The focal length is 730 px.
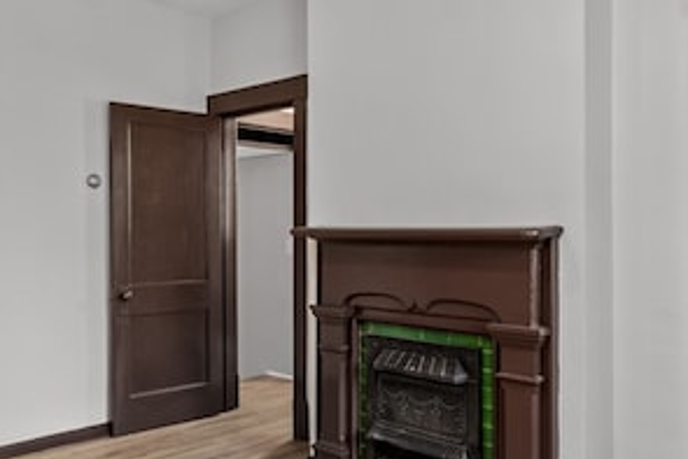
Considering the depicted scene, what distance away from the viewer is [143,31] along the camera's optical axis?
4.97 meters

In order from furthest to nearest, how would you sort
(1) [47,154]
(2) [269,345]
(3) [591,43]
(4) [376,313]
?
(2) [269,345], (1) [47,154], (4) [376,313], (3) [591,43]

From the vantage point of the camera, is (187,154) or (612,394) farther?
(187,154)

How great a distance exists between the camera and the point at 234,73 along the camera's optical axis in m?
5.17

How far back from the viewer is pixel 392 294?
140 inches

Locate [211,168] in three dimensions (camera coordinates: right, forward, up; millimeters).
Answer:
(-953, 5263, 438)

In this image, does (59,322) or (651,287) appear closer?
(651,287)

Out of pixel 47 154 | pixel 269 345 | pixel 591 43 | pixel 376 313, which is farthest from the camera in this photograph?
pixel 269 345

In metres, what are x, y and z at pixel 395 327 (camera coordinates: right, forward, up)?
(0.25, 3.61, -0.48)

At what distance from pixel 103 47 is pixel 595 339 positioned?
3.54m

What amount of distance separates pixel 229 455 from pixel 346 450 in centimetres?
95

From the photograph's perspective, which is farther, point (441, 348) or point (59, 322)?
point (59, 322)

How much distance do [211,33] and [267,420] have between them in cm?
282

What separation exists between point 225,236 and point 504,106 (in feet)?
9.02

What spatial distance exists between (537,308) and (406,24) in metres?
1.52

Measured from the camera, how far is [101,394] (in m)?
4.77

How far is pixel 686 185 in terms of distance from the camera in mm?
2900

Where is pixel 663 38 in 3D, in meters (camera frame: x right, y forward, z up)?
(1.30, 2.96, 0.78)

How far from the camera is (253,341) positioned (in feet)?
23.3

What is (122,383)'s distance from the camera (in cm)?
478

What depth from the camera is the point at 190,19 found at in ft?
17.2

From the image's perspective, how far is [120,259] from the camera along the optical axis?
477cm

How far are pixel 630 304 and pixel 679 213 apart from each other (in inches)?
16.8
